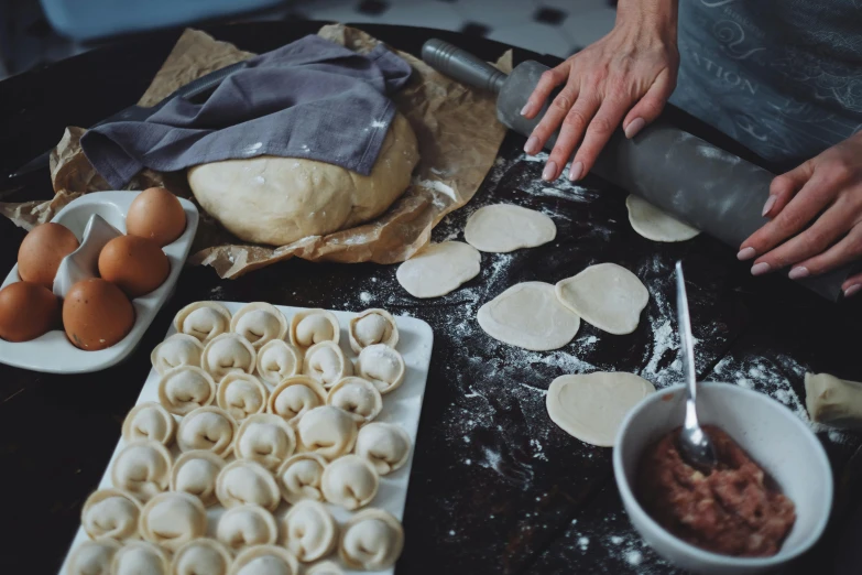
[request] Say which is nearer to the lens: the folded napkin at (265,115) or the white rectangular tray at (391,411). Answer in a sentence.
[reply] Measured from the camera, the closer of the folded napkin at (265,115) and the white rectangular tray at (391,411) is the white rectangular tray.
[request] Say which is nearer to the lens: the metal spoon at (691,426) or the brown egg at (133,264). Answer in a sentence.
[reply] Measured from the camera, the closer of the metal spoon at (691,426) and the brown egg at (133,264) is the metal spoon.
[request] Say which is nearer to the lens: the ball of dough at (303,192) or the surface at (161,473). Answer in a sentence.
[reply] Measured from the camera, the closer of the ball of dough at (303,192) and the surface at (161,473) is the surface at (161,473).
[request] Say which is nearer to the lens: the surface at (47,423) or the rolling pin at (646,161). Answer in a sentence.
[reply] Measured from the camera, the closer of the surface at (47,423) and the rolling pin at (646,161) is the surface at (47,423).
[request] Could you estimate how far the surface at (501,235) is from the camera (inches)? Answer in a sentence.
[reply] The surface at (501,235) has a depth from the camera of 32.7 in.
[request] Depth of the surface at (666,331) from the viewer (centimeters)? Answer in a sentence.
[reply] Along the camera's viewing axis, the surface at (666,331) is 75.4 cm out.
